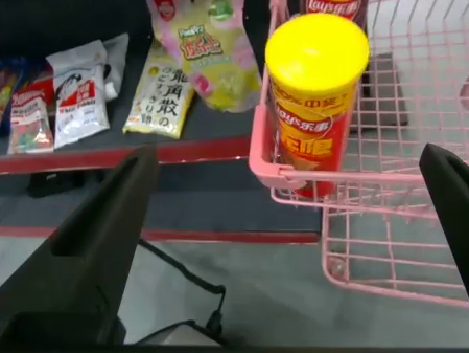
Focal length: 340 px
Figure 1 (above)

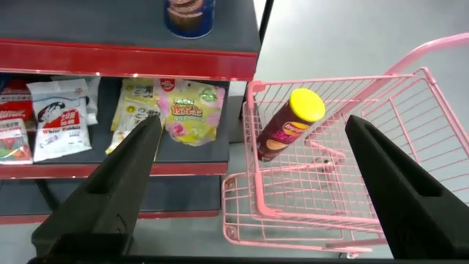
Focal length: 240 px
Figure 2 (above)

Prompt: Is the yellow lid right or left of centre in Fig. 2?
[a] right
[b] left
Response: a

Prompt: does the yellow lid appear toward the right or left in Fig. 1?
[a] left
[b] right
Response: b

